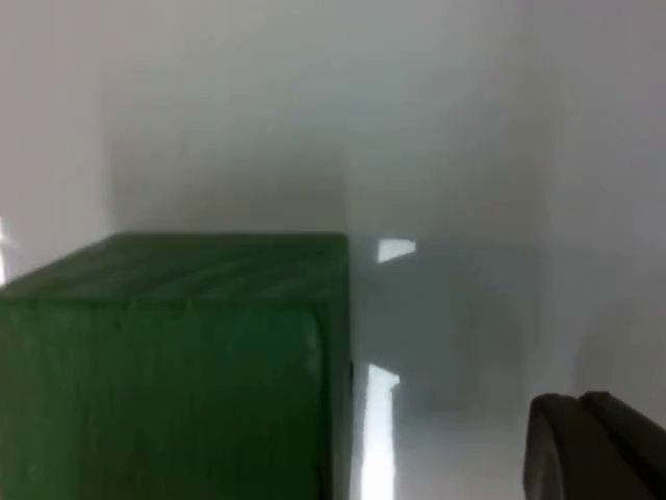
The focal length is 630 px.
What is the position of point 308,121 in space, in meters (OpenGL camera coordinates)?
(-0.005, 0.030, -0.131)

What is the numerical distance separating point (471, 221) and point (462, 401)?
1.57 inches

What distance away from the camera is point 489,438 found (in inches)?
5.53

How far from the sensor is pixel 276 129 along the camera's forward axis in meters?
0.133

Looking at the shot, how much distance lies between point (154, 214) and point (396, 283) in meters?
0.055

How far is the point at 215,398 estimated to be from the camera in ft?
0.294

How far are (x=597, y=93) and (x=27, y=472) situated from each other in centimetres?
12.0

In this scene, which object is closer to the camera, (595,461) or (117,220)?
(595,461)

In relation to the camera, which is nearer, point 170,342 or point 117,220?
point 170,342

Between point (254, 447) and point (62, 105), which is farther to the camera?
point (62, 105)

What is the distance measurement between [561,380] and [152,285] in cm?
8.8

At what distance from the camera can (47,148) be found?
140 millimetres

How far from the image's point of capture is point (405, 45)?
0.414 ft

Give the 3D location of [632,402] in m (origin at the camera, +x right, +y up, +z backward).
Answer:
(0.063, -0.028, -0.135)

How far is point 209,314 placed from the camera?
88mm

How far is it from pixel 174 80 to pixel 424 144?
5.4 centimetres

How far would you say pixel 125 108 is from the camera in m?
0.136

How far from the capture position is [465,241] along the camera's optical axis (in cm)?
13.2

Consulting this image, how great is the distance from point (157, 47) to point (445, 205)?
0.223ft

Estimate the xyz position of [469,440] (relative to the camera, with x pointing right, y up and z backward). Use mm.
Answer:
(30, -38, -141)

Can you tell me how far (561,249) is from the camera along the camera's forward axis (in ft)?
0.428
